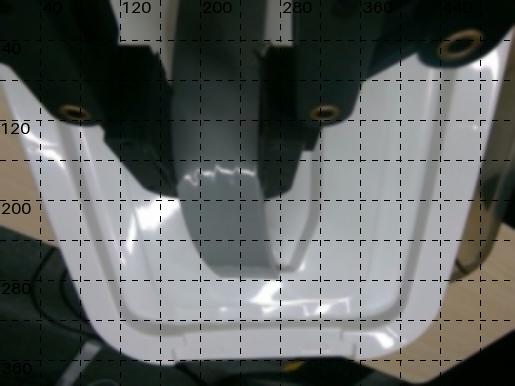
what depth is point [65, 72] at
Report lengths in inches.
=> The distance from the camera to point [65, 72] is 2.3 inches.
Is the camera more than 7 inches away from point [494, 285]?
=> Yes
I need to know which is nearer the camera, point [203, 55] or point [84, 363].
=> Comparing how far point [203, 55] and point [84, 363] are from the camera, the nearer is point [203, 55].
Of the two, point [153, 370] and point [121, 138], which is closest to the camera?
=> In this photo, of point [153, 370] and point [121, 138], the one closer to the camera is point [121, 138].
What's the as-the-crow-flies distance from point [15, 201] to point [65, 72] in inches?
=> The 3D distance between point [15, 201] and point [65, 72] comes to 15.6 inches.
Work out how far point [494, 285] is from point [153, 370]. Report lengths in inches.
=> distance from point [494, 285] to point [153, 370] is roughly 64.8 inches
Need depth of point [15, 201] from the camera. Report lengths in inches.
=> Seen from the camera, point [15, 201] lies at a depth of 14.8 inches.
